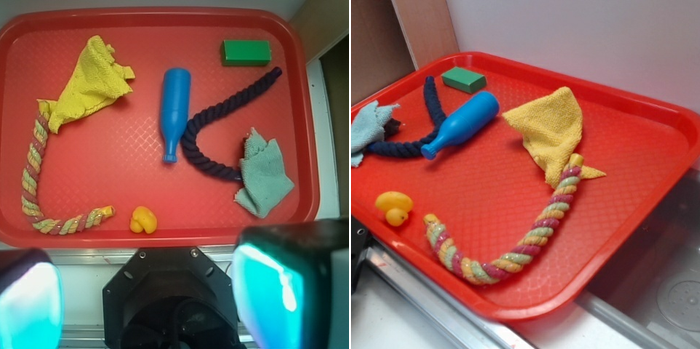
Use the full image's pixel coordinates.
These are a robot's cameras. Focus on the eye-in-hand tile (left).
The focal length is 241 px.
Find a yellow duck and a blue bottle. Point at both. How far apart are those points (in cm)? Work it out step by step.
Yellow duck: pixel (142, 220), depth ≈ 25.9 cm
Blue bottle: pixel (174, 105), depth ≈ 26.0 cm
Offset across the image ≈ 12.9 cm
Depth offset = 26.0 − 25.9 = 0.1 cm
Distance = √(offset across the image² + depth offset²) = √(12.9² + 0.1²) = 12.9 cm
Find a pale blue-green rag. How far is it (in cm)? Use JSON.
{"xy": [265, 174], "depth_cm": 26.8}
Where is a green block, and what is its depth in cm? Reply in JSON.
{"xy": [247, 53], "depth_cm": 27.9}
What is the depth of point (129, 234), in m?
0.27
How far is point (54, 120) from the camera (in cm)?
27.1
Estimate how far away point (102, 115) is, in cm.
28.3
